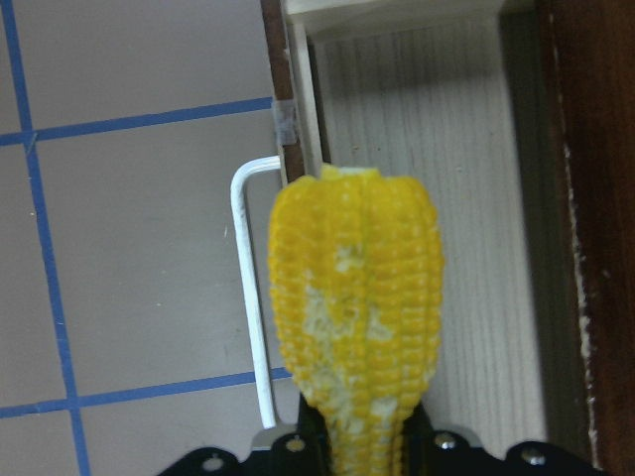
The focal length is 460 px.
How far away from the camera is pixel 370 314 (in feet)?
0.388

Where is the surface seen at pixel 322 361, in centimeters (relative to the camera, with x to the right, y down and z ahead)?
(0.1, 3.2, 12.0)

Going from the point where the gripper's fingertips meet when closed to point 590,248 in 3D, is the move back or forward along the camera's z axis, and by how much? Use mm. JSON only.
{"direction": "forward", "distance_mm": 26}

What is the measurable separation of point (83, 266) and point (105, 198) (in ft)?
0.198

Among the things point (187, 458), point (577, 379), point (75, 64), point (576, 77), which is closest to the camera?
point (187, 458)

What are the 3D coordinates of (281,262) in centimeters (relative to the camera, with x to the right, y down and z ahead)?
(-1.0, 0.6, 12.3)

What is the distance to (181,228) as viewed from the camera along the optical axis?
1.290 feet

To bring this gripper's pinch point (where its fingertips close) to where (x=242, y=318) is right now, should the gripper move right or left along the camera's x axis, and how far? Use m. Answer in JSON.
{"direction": "left", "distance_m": 0.080}

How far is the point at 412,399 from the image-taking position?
0.121 meters

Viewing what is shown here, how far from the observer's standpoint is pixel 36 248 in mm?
387

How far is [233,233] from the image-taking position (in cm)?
39.6

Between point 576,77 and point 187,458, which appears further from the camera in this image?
point 576,77

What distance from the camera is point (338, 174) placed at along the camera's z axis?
127 mm

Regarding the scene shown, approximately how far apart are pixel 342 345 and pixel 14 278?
377 mm

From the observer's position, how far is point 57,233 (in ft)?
1.270

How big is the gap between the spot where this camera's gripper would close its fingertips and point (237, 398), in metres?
0.271

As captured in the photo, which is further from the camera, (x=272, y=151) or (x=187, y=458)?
(x=272, y=151)

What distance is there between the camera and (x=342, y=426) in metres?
0.117

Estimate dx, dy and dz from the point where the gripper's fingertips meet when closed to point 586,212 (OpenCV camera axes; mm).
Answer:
(96, -68, 26)

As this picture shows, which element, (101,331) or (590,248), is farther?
(101,331)

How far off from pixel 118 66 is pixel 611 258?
1.242 feet

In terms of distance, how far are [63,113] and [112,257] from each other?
12.6cm

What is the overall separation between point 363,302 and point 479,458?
1.72 inches

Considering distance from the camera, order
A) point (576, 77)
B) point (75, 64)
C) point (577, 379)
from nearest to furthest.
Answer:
point (576, 77)
point (577, 379)
point (75, 64)

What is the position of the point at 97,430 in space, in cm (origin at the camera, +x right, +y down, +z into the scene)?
(-19.3, 16.6, 39.9)

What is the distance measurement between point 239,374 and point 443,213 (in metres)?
0.254

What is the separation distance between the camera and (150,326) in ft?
1.301
